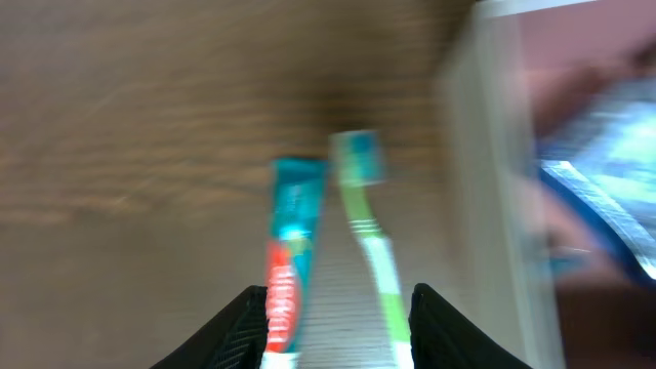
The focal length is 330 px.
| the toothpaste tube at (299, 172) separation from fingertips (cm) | 14.6 |
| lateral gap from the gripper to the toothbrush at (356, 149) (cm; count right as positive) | 1.8 |
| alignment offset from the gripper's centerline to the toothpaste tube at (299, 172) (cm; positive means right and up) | [-2.1, -2.2] |
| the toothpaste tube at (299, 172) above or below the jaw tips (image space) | above |
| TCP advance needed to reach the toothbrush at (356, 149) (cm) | 14.3 |
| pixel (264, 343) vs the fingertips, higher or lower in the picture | lower |
